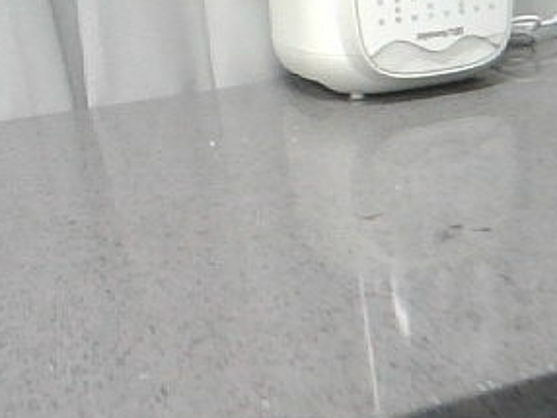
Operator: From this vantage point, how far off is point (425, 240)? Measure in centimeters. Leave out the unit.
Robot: 53.1
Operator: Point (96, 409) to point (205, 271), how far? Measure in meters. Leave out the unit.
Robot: 0.141
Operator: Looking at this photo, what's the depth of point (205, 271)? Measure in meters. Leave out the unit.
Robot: 0.526
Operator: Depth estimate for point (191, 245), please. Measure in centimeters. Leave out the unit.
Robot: 56.5
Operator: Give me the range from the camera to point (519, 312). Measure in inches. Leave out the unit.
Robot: 17.2
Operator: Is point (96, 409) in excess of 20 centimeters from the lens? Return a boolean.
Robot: True
